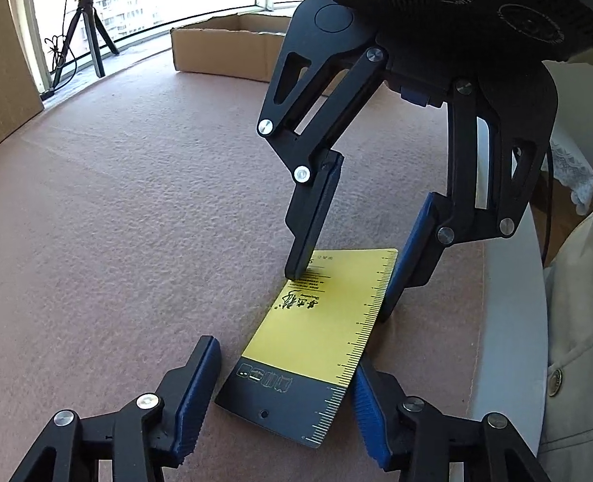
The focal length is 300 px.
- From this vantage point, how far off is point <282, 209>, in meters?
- 0.175 meters.
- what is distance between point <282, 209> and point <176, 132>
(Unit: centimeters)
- 13.1 centimeters.
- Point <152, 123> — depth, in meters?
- 0.240 meters.
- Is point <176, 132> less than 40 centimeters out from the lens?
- Yes.
